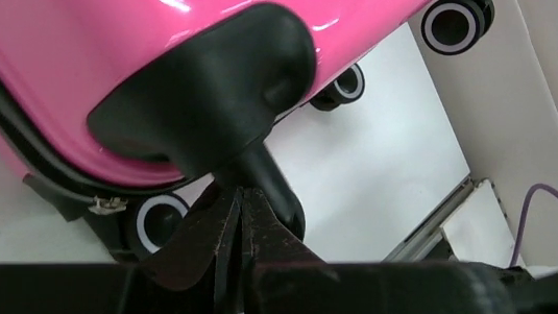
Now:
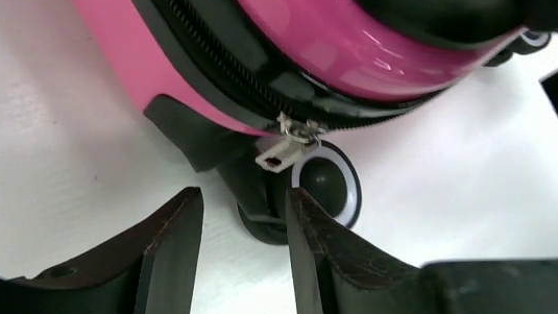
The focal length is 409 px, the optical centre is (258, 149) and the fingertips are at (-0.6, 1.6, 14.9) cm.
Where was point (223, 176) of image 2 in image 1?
[88, 223]
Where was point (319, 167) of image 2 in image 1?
[164, 210]
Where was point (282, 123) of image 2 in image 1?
[97, 201]
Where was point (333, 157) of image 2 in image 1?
[174, 201]
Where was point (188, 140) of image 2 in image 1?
[55, 201]
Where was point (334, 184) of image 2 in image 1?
[178, 218]
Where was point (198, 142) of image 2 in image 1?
[65, 204]
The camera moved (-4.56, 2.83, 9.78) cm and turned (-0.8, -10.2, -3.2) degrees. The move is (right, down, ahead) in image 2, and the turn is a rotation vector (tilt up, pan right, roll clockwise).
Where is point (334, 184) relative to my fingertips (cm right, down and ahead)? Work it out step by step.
In image 1: (178, 218)
Lens distortion: small
With the camera's turn undone = (178, 218) rotated by (0.8, 10.2, 3.2) degrees = (248, 208)
Parallax in x = 248 - 334 = -86 px
Pixels from centre = 248 - 258 = -10 px
Depth = (focal length * move right - pixels from centre * move ahead) / parallax = (409 * (-4.56) - (-10) * 9.78) / (-86) = (-1865.04 - (-97.8)) / (-86) = -1767.24 / (-86) = 20.5 cm
Right of the camera = (x - centre x) * depth / focal length = (334 - 258) * 20.5 / 409 = 3.8 cm
Down from the camera = (y - centre y) * depth / focal length = (184 - 149) * 20.5 / 409 = 1.8 cm
Offset = (right, down, depth) - fingertips = (3.8, 1.8, 20.5) - (-0.6, 1.6, 14.9) = (4.4, 0.2, 5.6) cm
Between the fingers? no
